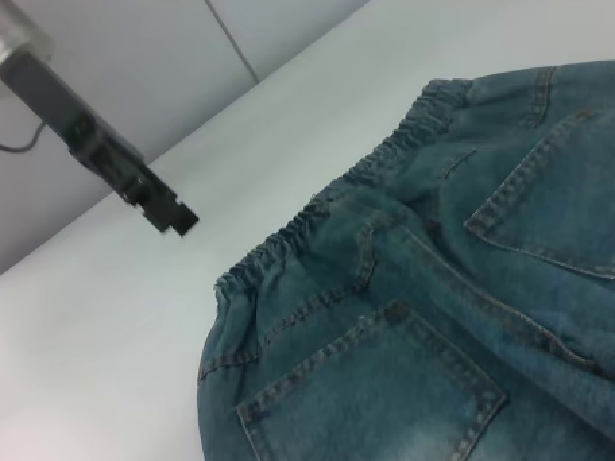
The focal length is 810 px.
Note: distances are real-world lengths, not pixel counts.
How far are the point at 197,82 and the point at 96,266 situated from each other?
28.3 cm

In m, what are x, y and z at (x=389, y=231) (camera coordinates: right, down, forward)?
(0.055, 0.000, 0.548)

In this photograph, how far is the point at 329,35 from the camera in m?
0.99

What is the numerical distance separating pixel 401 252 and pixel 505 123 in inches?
5.54

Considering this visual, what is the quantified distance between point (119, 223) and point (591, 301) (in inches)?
22.75

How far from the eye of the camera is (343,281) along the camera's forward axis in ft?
1.79

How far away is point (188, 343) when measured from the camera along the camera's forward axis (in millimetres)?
608

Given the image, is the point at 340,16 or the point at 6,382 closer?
the point at 6,382

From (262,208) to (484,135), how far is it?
0.22 meters

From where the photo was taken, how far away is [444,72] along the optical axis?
742 mm

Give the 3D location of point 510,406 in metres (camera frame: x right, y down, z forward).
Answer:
(0.096, 0.083, 0.393)

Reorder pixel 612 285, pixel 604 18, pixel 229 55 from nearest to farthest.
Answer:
pixel 612 285
pixel 604 18
pixel 229 55

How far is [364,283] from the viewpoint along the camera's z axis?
530 mm

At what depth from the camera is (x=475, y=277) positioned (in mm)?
472

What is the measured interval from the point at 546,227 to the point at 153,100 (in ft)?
1.98

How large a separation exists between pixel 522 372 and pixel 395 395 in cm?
7.8

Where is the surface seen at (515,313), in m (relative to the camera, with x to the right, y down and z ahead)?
(0.103, 0.041, 0.409)

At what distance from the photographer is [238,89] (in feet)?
3.31

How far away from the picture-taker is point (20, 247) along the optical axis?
3.162 feet

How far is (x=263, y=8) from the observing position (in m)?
0.98

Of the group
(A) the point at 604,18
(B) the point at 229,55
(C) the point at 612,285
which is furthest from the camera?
(B) the point at 229,55

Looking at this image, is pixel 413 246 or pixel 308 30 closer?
pixel 413 246
